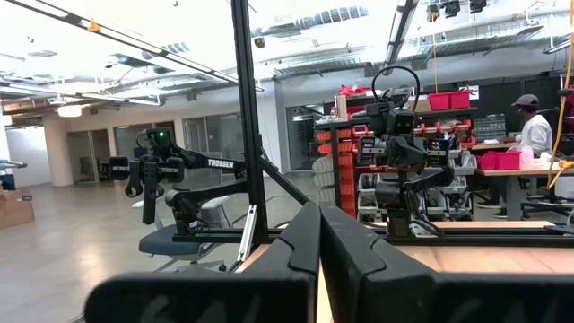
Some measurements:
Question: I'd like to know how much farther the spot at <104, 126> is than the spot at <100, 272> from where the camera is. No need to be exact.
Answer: about 2.7 m

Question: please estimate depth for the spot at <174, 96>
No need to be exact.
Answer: about 5.3 m

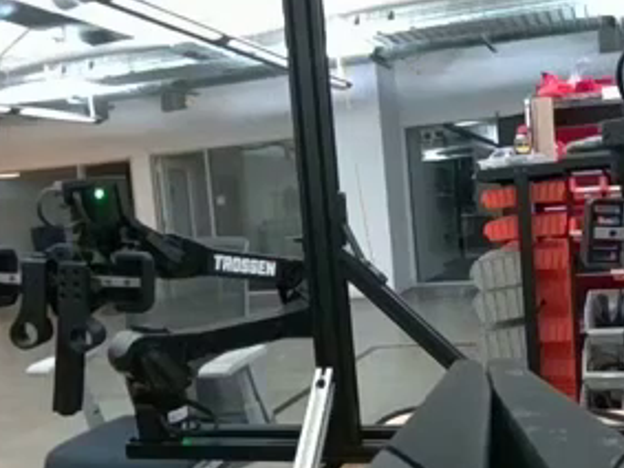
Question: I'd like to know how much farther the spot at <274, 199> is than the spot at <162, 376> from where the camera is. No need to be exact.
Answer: about 4.5 m

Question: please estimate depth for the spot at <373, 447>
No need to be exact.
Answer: about 0.8 m

